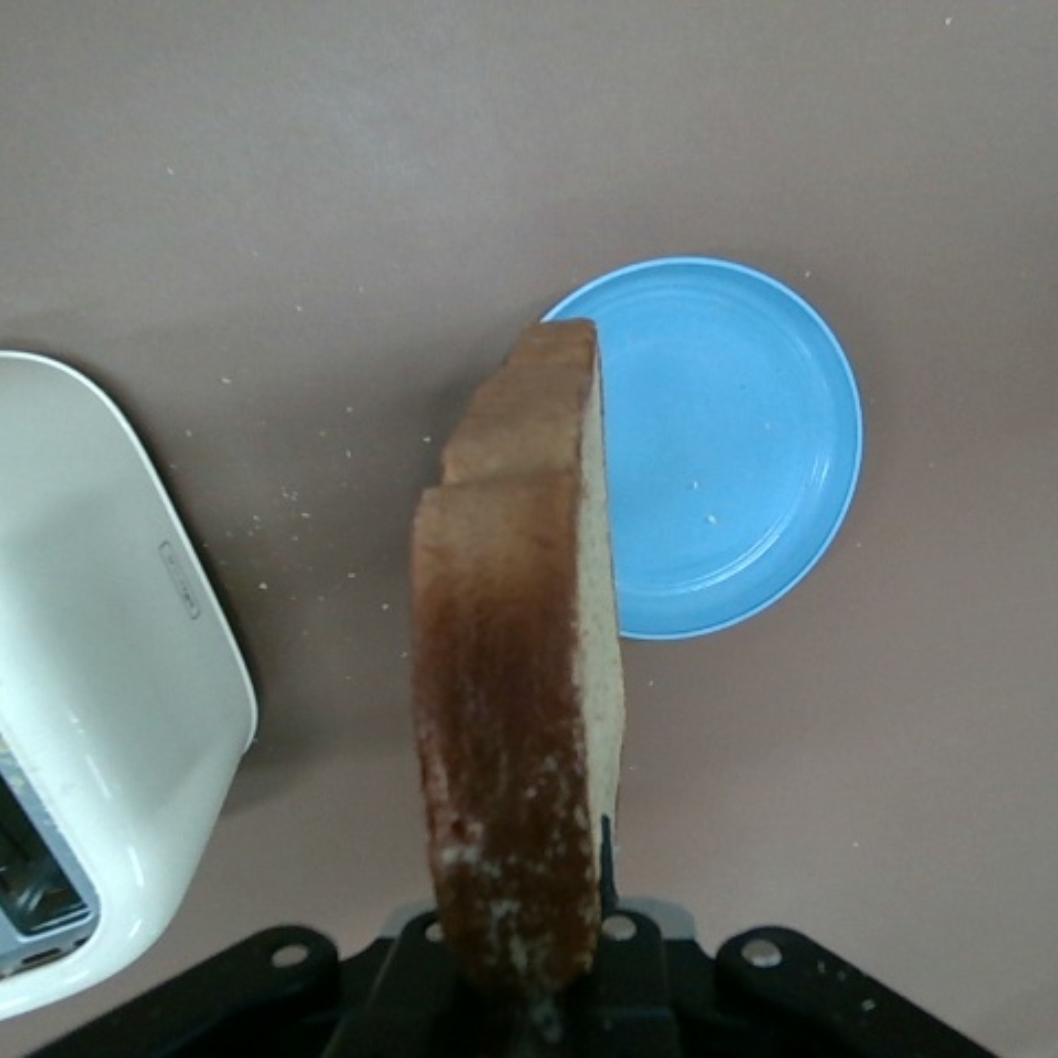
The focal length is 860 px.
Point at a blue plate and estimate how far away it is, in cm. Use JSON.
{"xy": [732, 402], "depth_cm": 44.9}
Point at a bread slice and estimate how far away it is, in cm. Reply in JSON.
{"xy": [516, 660], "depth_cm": 9.6}
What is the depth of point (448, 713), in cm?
9.5
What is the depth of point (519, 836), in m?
0.095
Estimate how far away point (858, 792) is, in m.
0.559
